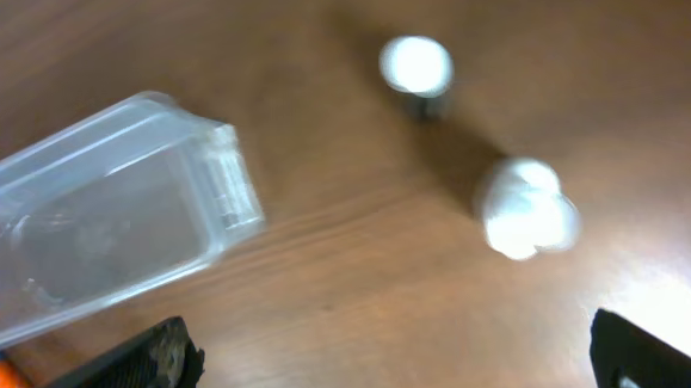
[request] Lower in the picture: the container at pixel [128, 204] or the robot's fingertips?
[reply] the robot's fingertips
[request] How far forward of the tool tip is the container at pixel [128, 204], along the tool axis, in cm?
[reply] 28.6 cm
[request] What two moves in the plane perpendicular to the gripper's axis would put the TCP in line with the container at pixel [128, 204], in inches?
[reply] left: 10.2 in, then down: 4.0 in
